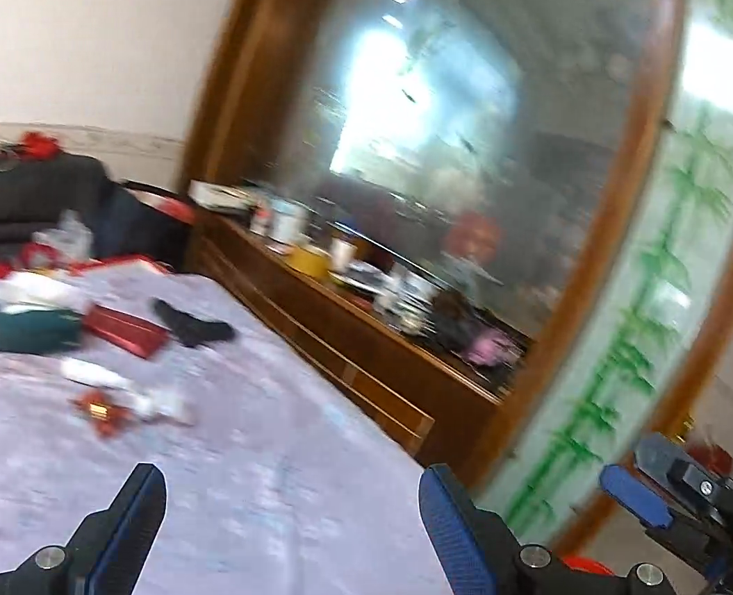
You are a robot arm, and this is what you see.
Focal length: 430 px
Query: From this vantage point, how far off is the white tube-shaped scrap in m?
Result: 0.473 m
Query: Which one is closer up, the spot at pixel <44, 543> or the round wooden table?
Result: No round wooden table in view, so I can't say.
